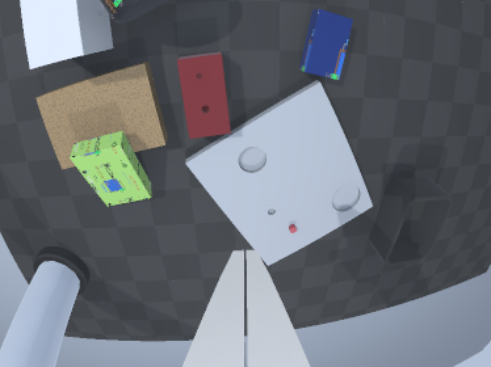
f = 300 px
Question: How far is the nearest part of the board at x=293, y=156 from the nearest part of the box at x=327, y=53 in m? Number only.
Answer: 0.007

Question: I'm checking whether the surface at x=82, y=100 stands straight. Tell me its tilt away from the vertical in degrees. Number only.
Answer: 90

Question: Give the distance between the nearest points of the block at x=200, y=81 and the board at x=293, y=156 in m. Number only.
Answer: 0.009

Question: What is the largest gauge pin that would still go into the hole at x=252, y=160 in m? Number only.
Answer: 0.031

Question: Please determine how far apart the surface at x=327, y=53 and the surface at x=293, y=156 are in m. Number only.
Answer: 0.119

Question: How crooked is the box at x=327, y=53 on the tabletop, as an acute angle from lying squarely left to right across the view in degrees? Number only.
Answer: 79

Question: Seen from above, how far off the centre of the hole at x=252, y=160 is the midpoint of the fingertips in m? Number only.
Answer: 0.058

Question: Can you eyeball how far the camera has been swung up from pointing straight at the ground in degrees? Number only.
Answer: 30

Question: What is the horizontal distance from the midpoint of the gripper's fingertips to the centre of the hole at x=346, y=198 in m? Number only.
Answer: 0.190

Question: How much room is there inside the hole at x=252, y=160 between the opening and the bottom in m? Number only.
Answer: 0.006

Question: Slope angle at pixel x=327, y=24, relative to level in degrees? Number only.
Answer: 0

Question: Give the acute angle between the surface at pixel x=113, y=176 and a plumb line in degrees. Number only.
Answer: 66

